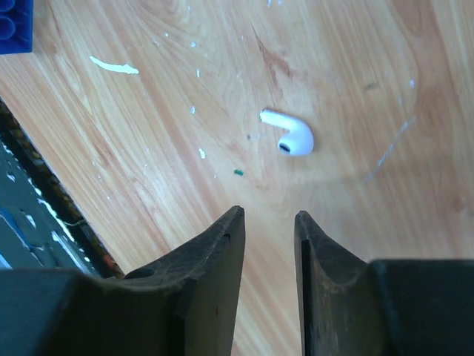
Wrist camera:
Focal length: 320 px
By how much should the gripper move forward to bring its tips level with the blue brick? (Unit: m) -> 0.098 m
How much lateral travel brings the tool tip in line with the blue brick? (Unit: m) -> left 0.151 m
